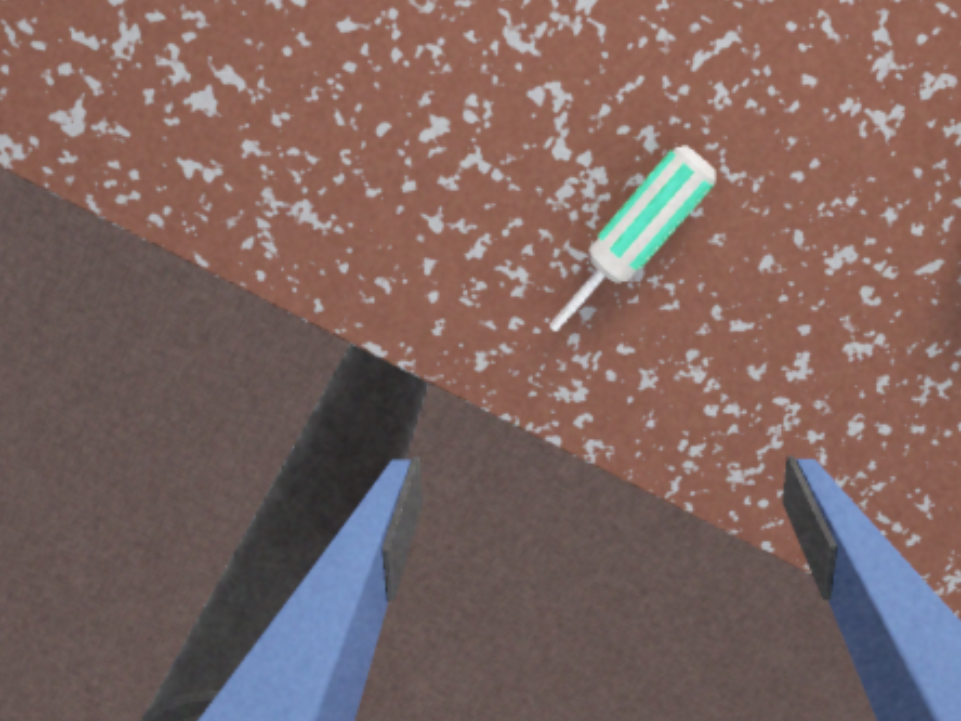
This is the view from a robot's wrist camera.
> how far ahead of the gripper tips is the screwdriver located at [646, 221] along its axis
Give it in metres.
0.172 m.
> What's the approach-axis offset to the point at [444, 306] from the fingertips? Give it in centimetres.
19.2 cm.
